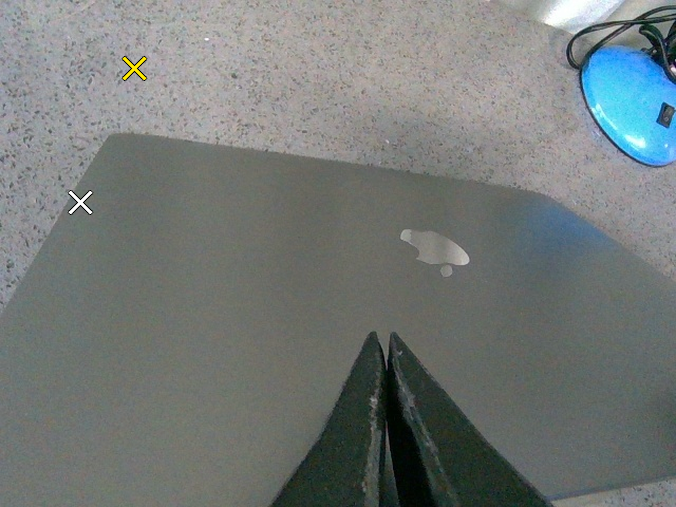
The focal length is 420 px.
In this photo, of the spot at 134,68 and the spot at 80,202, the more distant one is the spot at 134,68.
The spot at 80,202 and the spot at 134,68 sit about ninety-six millimetres from each other.
